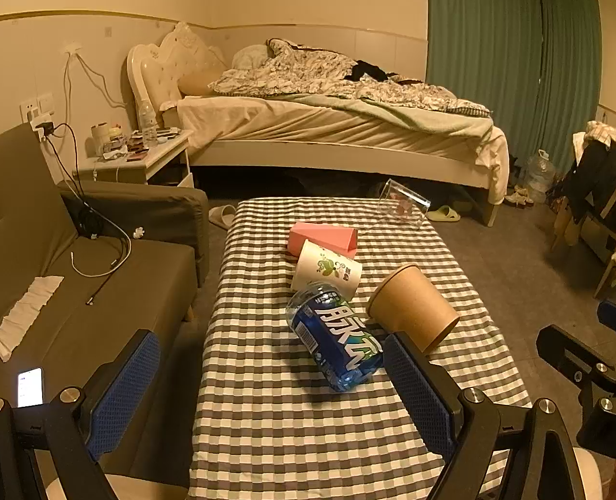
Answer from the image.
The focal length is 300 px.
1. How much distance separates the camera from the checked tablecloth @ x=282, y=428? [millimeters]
It's roughly 253 millimeters from the lens.
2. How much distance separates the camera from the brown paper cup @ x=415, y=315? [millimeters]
It's roughly 300 millimeters from the lens.
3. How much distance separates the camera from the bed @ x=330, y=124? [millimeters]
It's roughly 1381 millimeters from the lens.
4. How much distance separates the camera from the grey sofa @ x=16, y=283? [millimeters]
It's roughly 529 millimeters from the lens.
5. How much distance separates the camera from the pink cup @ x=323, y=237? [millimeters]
It's roughly 427 millimeters from the lens.
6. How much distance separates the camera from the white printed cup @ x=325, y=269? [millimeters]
It's roughly 368 millimeters from the lens.
